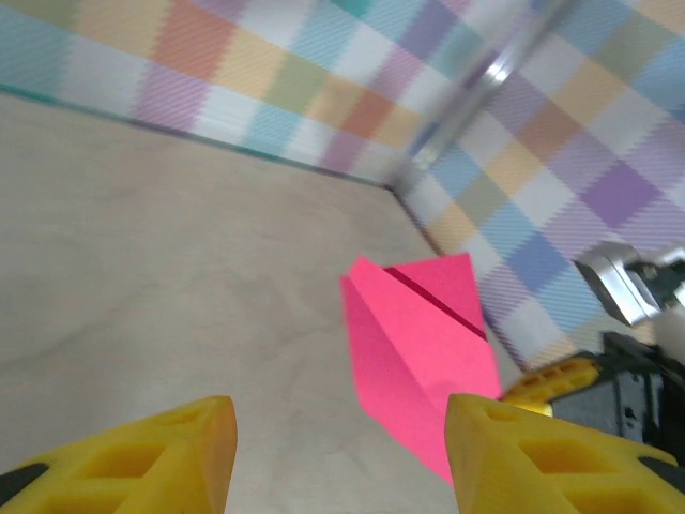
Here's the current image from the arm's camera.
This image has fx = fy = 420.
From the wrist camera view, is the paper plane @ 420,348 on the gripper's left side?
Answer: No.
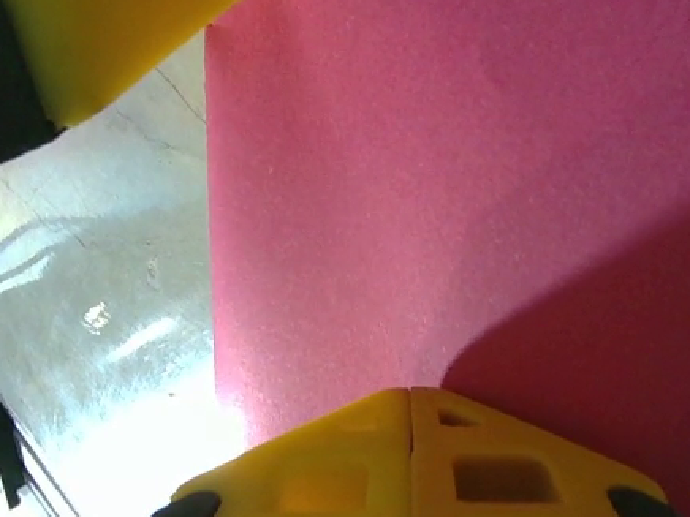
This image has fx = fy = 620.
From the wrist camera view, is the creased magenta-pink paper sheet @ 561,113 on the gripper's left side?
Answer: No.
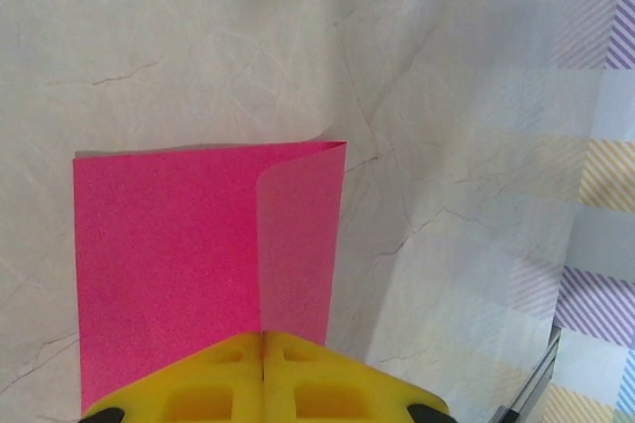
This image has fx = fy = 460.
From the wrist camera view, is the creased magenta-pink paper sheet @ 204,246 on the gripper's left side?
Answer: Yes.
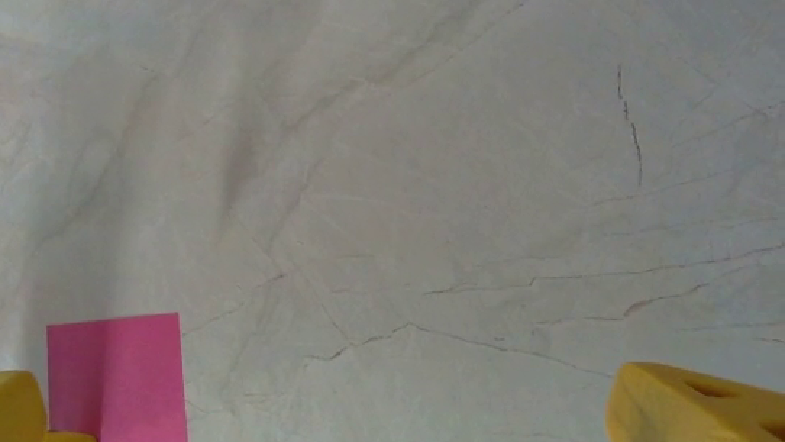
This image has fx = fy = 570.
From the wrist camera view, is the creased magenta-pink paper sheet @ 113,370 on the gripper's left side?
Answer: Yes.
